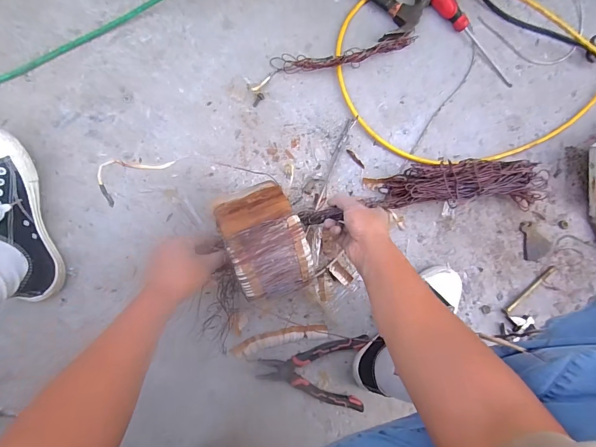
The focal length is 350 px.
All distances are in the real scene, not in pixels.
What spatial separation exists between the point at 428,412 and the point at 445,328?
75mm

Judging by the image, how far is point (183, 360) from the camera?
1.788 feet

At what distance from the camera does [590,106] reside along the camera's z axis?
2.313 ft

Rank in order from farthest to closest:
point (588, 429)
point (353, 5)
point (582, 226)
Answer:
point (582, 226), point (353, 5), point (588, 429)

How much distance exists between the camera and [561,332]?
401 mm

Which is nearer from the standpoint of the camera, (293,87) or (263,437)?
(263,437)

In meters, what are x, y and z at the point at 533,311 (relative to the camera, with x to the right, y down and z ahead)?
(0.450, 0.168, 0.662)

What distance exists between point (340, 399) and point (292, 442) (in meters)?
0.100

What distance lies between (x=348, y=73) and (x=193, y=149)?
1.014 ft

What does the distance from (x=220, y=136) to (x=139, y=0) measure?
0.850 ft

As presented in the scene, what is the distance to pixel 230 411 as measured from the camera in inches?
21.60

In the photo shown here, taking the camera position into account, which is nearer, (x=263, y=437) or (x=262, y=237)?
(x=262, y=237)

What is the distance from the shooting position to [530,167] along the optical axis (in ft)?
2.092

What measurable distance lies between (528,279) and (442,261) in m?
0.177

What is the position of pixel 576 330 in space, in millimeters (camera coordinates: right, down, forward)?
(315, 121, 390)

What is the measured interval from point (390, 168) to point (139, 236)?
448mm

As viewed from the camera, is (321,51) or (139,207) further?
(321,51)

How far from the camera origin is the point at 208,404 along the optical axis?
54.8cm

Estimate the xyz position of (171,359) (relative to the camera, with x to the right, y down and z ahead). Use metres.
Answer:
(-0.197, 0.212, 0.540)

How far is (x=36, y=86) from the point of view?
53.4cm

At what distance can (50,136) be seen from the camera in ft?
1.783

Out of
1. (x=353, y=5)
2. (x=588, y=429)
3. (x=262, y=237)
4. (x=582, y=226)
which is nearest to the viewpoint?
(x=588, y=429)

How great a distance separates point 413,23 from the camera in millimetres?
627
